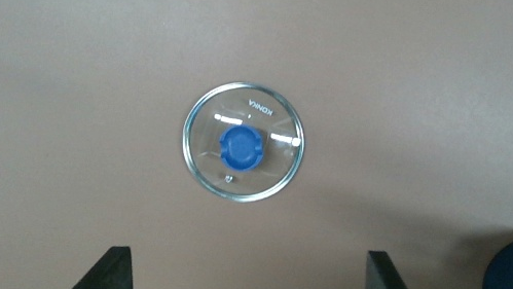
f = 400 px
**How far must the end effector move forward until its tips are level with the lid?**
35.8 centimeters

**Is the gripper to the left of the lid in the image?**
no

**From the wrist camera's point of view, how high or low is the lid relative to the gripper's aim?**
up: 0.5 centimeters

